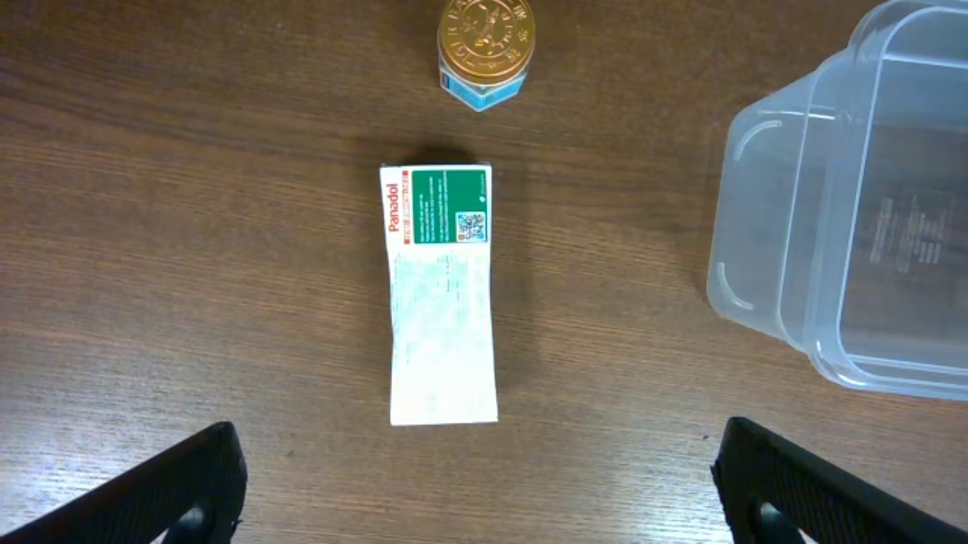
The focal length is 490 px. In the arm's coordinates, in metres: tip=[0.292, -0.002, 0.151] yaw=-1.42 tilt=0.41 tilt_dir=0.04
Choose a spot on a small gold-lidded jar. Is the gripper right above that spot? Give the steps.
Small gold-lidded jar: at (486, 35)
Going straight down, the gripper lands at: (469, 333)
Gap right in the image ≈ 0.005 m
Gap up in the image ≈ 0.125 m
Image right, in the arm's axes = (cos(yaw), sin(yaw)) = (cos(-1.42), sin(-1.42)) = (0.150, -0.989)
Image up, in the arm's axes = (-sin(yaw), cos(yaw)) = (0.989, 0.150)
Move = gap right · image right + gap up · image up = 0.005 · (0.150, -0.989) + 0.125 · (0.989, 0.150) = (0.124, 0.014) m
Target = tip + move = (0.292, -0.002) + (0.124, 0.014) = (0.416, 0.012) m
Distance to move = √(0.124² + 0.014²) = 0.125 m
Lined up (within 0.02 m)? 0.125 ≥ 0.02, so no
